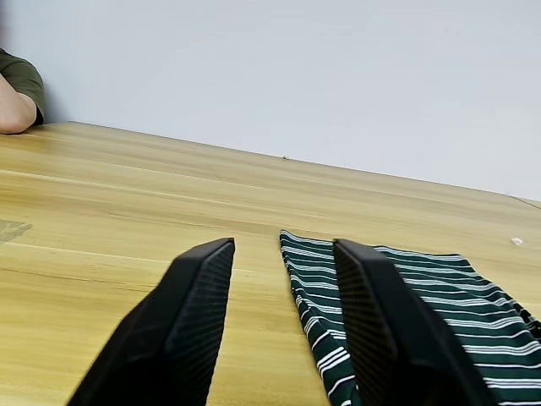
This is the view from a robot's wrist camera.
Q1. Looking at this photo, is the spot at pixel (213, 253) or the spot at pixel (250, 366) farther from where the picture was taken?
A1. the spot at pixel (250, 366)

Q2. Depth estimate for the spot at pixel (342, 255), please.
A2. ~8.5 centimeters

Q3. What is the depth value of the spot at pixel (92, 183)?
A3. ~40.1 centimeters

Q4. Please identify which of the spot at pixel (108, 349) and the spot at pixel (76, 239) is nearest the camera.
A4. the spot at pixel (108, 349)

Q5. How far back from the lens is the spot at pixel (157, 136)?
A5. ~75.8 centimeters

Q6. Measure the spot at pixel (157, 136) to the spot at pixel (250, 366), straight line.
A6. ~74.5 centimeters

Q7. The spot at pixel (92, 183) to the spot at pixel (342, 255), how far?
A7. ~44.7 centimeters

